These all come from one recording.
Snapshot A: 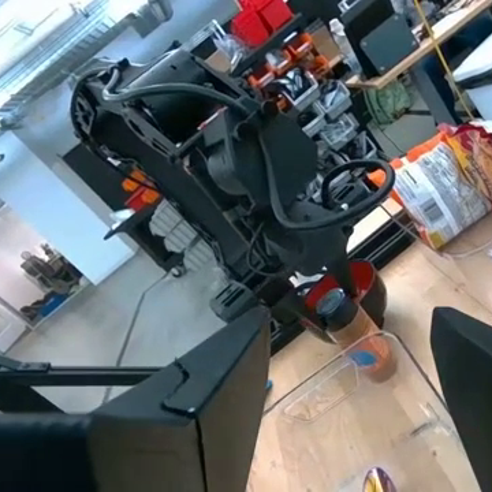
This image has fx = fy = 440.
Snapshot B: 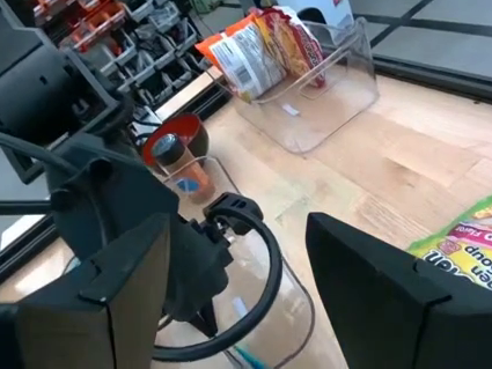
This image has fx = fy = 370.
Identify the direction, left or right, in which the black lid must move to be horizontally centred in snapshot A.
left
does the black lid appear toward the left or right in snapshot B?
left
